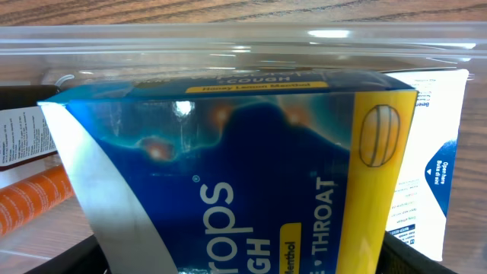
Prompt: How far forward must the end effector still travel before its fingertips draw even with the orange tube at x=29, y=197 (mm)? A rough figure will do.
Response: ~73 mm

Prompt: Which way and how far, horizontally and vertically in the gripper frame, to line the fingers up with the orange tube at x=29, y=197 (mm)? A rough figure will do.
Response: left 158 mm, down 46 mm

